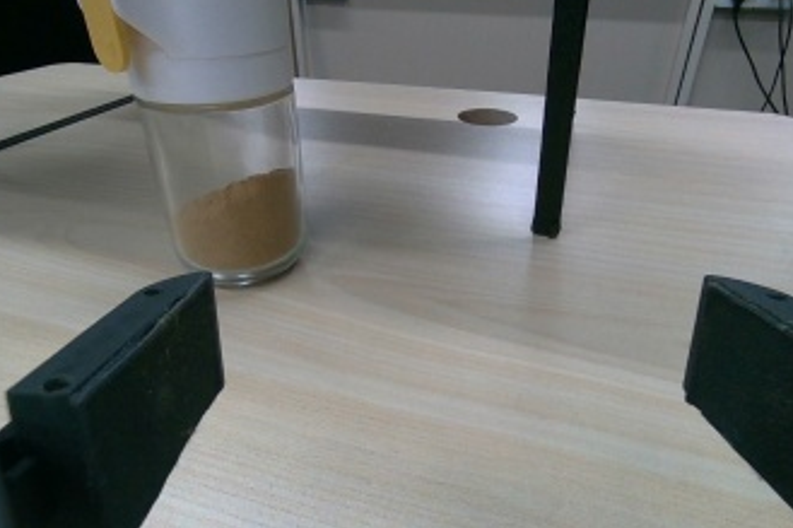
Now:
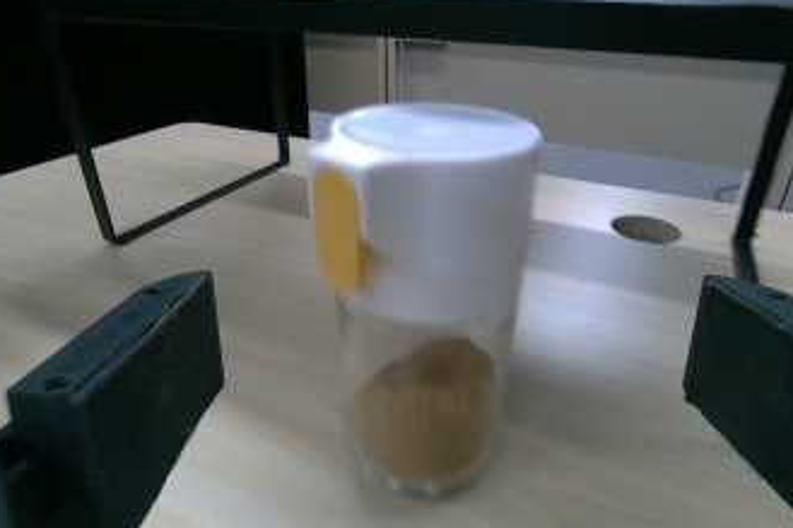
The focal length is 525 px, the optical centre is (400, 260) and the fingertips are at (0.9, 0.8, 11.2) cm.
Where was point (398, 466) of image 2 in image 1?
[217, 262]
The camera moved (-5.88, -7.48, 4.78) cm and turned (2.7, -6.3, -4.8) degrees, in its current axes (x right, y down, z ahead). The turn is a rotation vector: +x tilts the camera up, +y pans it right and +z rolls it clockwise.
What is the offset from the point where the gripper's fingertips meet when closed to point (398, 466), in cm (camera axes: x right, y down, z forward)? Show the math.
In image 1: (217, 262)
Lens distortion: small
Without the rotation = (217, 262) rotated by (-2.7, 6.3, 4.8) degrees = (279, 274)
Shift in y = 274 - 466 = -192 px
Pixels from centre = 274 - 260 = 14 px
Depth = (focal length · move down - pixels from centre · move ahead) / shift = (525 · (-7.48) - 14 · 4.78) / (-192) = (-3927 - 66.92) / (-192) = -3993.92 / (-192) = 20.8 cm
Right of the camera = (x - centre x) · depth / focal length = (398 - 400) · 20.8 / 525 = -0.1 cm
Down from the camera = (y - centre y) · depth / focal length = (466 - 260) · 20.8 / 525 = 8.2 cm
Offset = (right, down, depth) - fingertips = (-0.1, 8.2, 20.8) - (0.9, 0.8, 11.2) = (-1.0, 7.4, 9.6) cm
Between the fingers? no
